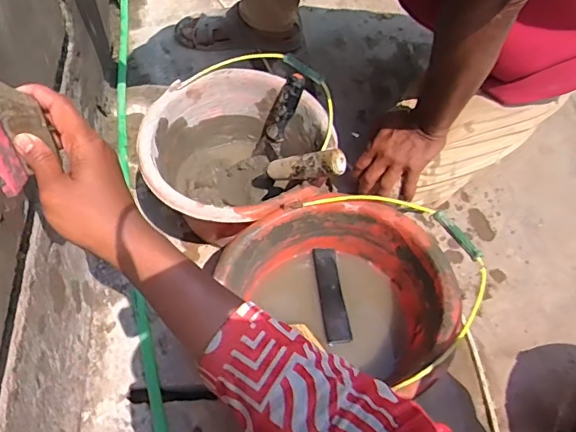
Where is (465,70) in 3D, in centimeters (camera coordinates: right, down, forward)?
(22.5, -18.6, 64.5)

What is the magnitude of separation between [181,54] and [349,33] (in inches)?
16.17

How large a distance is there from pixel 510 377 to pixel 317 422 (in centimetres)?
55.2

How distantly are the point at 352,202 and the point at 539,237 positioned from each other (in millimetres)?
465

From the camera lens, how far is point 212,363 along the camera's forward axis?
35.9 centimetres

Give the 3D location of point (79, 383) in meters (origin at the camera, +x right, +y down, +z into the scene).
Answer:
(-0.302, 0.242, 0.687)

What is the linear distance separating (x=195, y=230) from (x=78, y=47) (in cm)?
35.6

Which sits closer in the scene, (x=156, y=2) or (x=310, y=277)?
(x=310, y=277)

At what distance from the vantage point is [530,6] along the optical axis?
98.2cm

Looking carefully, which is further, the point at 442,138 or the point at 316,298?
the point at 442,138

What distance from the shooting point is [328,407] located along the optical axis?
0.345 m

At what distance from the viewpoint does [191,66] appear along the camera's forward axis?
1098 millimetres

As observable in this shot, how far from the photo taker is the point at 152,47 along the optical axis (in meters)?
1.146

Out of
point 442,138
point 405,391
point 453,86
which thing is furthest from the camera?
point 442,138

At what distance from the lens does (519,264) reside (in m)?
0.896

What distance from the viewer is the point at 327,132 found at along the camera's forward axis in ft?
2.503

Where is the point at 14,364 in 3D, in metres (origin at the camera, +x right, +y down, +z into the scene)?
(-0.270, 0.147, 0.465)

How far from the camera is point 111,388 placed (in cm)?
71.1

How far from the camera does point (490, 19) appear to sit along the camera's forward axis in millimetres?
551

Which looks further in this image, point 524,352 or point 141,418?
point 524,352

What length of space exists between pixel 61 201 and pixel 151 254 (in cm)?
7.6

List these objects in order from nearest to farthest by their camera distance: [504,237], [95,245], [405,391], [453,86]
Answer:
[95,245] < [405,391] < [453,86] < [504,237]

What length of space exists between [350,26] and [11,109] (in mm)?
1032
